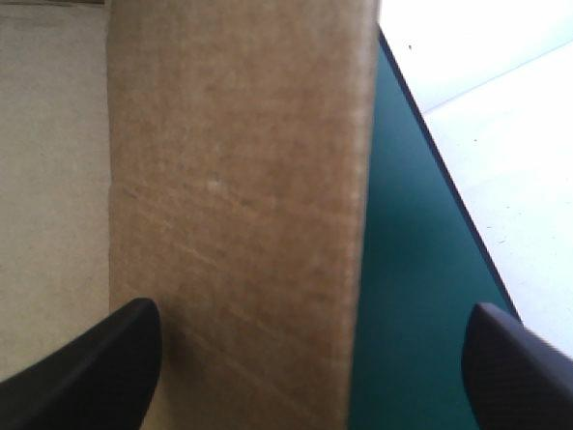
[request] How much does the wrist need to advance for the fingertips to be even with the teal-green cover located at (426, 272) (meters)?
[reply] 0.068 meters.
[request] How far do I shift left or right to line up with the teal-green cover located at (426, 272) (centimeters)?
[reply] Right: 4.6 centimeters.
